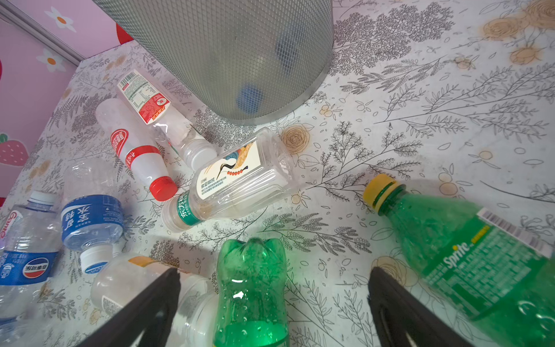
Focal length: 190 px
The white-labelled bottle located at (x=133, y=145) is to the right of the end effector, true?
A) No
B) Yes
A)
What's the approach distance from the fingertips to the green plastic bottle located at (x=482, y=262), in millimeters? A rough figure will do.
12 millimetres
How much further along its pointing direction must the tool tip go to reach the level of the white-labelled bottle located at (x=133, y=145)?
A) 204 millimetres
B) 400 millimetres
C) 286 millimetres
A)
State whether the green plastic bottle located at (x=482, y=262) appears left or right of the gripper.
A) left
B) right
B)
